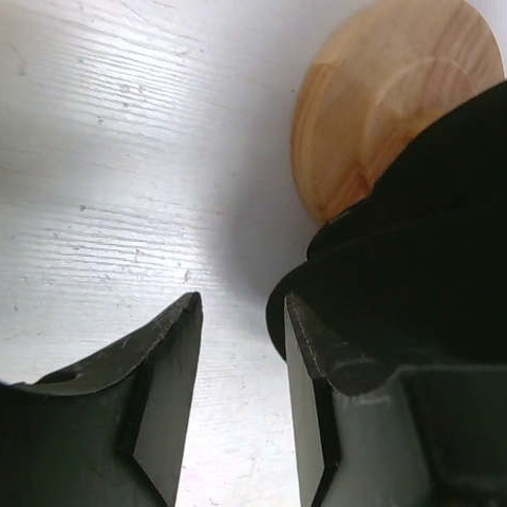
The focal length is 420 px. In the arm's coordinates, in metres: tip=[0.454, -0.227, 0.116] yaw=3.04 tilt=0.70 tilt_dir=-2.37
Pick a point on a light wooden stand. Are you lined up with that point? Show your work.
Light wooden stand: pixel (407, 60)
Where the gripper would land if lowered straight down: (167, 233)
Error right in the picture ≈ 0.131 m
Error up in the picture ≈ 0.090 m
Picture right, in the arm's axes = (cos(yaw), sin(yaw)) = (cos(3.04), sin(3.04)) = (-0.995, 0.101)
Picture up, in the arm's axes = (-sin(yaw), cos(yaw)) = (-0.101, -0.995)
Move = error right · picture right + error up · picture up = 0.131 · (-0.995, 0.101) + 0.090 · (-0.101, -0.995) = (-0.139, -0.076) m
New position = tip + move = (0.454, -0.227) + (-0.139, -0.076) = (0.315, -0.303) m
Length of the move = √((-0.139)² + (-0.076)²) = 0.158 m
Lined up (within 0.02 m)? 0.158 ≥ 0.02, so no
